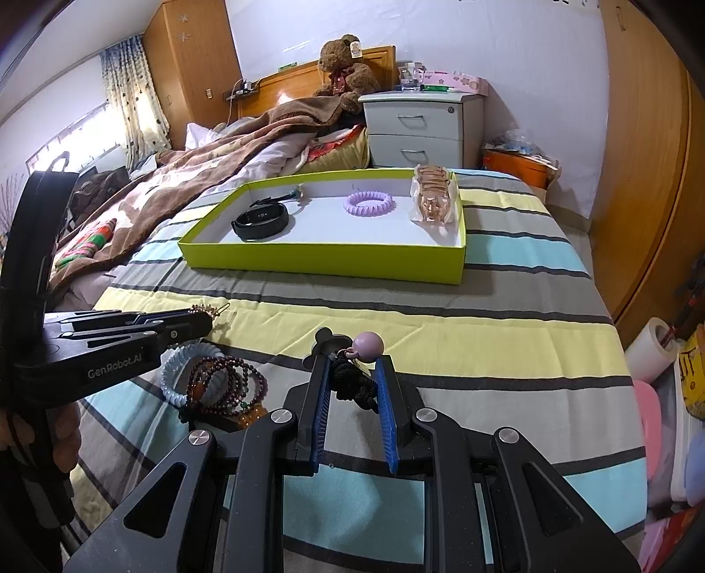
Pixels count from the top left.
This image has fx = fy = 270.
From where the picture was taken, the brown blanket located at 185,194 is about 64.7 cm away.
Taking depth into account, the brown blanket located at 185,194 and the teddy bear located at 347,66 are 91.2 cm apart.
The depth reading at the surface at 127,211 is 76.7 cm.
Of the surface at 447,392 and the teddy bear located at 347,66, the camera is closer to the surface at 447,392.
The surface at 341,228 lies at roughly 26.1 cm from the camera.
